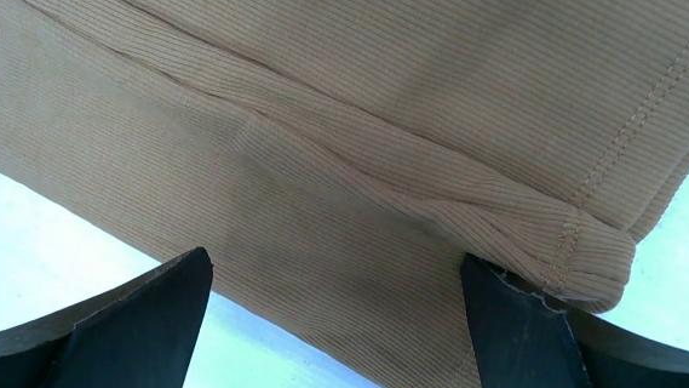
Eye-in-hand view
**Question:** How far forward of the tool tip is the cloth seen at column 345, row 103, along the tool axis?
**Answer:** 0.031 m

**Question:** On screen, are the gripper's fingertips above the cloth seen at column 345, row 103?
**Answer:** no

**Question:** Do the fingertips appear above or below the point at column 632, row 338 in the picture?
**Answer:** above

